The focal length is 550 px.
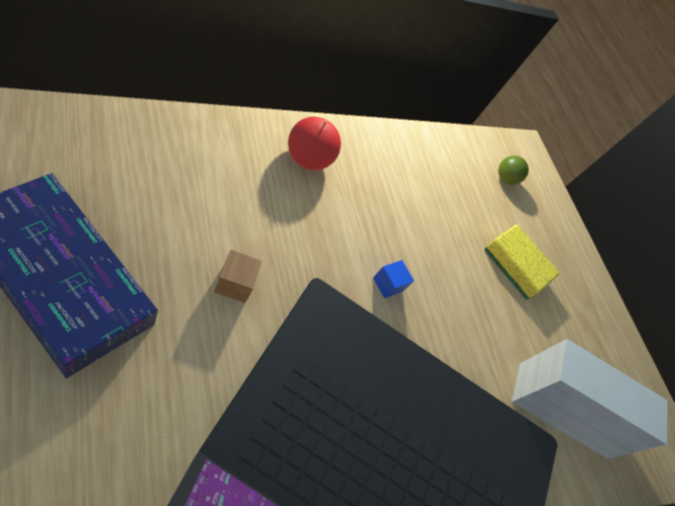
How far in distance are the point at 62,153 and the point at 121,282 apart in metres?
0.18

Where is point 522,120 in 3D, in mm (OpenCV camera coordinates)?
(682, -489, 2022)

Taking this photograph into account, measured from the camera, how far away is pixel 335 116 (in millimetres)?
748

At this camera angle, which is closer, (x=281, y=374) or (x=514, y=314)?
(x=281, y=374)

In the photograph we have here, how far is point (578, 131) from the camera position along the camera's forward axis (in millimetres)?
2124

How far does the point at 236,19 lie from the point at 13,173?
1.152 feet

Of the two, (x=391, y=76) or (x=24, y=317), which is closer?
(x=24, y=317)

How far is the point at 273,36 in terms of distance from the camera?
76.8 centimetres

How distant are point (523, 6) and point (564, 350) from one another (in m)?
0.56

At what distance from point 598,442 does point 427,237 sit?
30.4cm

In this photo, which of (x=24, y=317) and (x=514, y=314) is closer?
(x=24, y=317)

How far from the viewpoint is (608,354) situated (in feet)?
2.35

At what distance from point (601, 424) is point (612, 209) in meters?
0.59

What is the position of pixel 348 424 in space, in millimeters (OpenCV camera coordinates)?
(11, 164, 525)

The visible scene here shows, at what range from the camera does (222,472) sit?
1.473 feet

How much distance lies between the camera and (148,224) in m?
0.56

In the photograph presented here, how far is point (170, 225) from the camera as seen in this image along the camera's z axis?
22.62 inches

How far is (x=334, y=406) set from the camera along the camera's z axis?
528mm

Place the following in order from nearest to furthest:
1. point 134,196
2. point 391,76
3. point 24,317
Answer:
point 24,317, point 134,196, point 391,76

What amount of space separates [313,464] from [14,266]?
1.012ft

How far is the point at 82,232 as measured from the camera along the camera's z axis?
0.50m

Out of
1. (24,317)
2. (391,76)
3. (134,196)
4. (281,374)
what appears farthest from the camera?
(391,76)

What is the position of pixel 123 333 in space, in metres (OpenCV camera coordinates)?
(-0.185, 0.070, 0.474)
